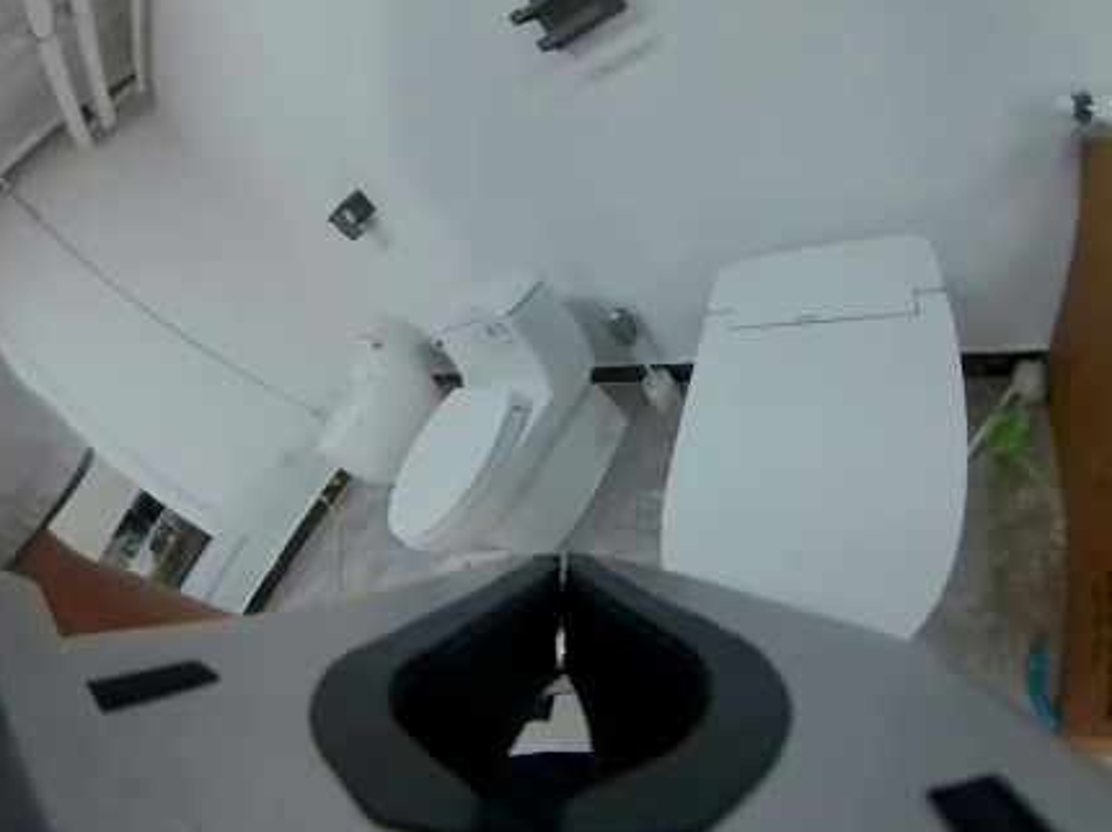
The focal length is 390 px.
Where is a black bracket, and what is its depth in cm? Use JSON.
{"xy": [580, 9], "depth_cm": 54.6}
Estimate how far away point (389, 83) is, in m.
0.867
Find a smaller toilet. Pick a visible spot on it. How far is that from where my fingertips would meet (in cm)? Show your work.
Where the fingertips would meet: pixel (541, 552), depth ≈ 10.7 cm
Smaller toilet: pixel (515, 448), depth ≈ 92.8 cm
Forward = object depth - fingertip depth = 92.8 - 10.7 = 82.1 cm
Right of the fingertips ≈ -11.2 cm
Down from the fingertips ≈ 13.8 cm
Straight-line distance = √(forward² + right² + down²) = √(82.1² + (-11.2)² + 13.8²) = 84.0 cm
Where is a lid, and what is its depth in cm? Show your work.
Position in the image: (464, 445)
Opposite edges: (394, 530), (507, 389)
Apparent size = √((507 - 394)² + (530 - 389)²) = 181 px
True size ≈ 45.5 cm
Distance = focal length · true size / apparent size = 390 · 45.5 / 181 = 98.0 cm
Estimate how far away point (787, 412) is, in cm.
49.2
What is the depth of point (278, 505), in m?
1.972
